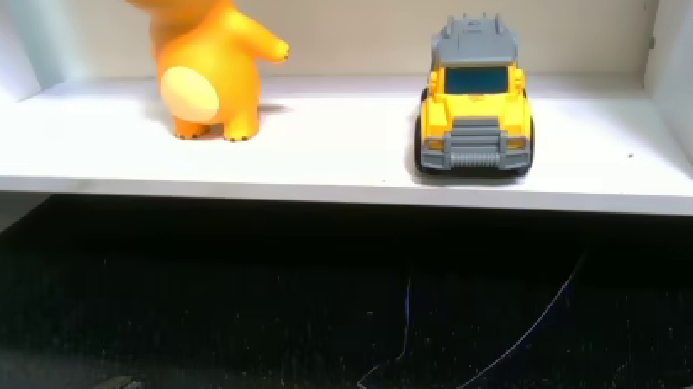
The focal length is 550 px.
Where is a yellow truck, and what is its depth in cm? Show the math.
Location: (476, 98)
Endpoints: (422, 93), (527, 97)
Size in pixels = sqrt((527 - 422)^2 + (97 - 93)^2) = 105 px
Real size ≈ 5.3 cm
Distance = focal length * real size / size in pixels = 550 * 5.3 / 105 = 27.8 cm
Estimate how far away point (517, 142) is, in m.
0.271
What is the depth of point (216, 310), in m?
0.365
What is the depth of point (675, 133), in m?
0.329
